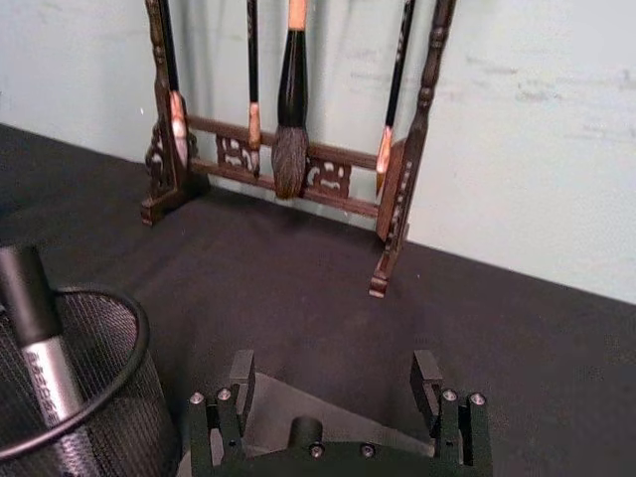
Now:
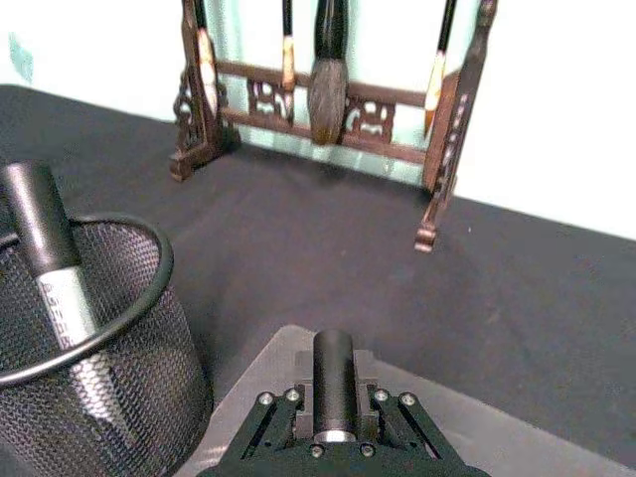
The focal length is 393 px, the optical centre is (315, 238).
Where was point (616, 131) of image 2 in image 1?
[538, 193]
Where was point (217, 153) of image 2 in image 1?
[186, 197]
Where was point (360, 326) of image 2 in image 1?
[317, 371]
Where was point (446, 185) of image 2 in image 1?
[396, 239]
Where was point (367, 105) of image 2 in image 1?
[325, 164]
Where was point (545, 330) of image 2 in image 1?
[478, 371]
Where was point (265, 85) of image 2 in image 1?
[233, 141]
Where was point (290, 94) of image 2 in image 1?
[256, 152]
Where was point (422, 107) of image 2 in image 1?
[374, 170]
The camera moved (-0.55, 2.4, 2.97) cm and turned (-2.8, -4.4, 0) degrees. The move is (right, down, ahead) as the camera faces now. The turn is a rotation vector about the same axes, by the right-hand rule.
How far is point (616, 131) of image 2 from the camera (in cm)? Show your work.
In image 1: (538, 193)
Lens distortion: small
Without the rotation = (538, 193) rotated by (2.8, 4.4, 0) degrees = (582, 171)
Shift in y = 171 - 131 = 40 px
Pixels from centre = 171 - 238 = -67 px
Depth = (focal length * move down - pixels from centre * move ahead) / shift = (393 * 2.4 - (-67) * 2.97) / 40 = (943.2 - (-198.99)) / 40 = 1142.19 / 40 = 28.6 cm
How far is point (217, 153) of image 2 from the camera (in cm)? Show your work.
In image 1: (186, 197)
Lens distortion: small
Without the rotation = (186, 197) rotated by (2.8, 4.4, 0) degrees = (218, 179)
Shift in y = 179 - 153 = 26 px
Pixels from centre = 179 - 238 = -59 px
Depth = (focal length * move down - pixels from centre * move ahead) / shift = (393 * 2.4 - (-59) * 2.97) / 26 = (943.2 - (-175.23)) / 26 = 1118.43 / 26 = 43.0 cm
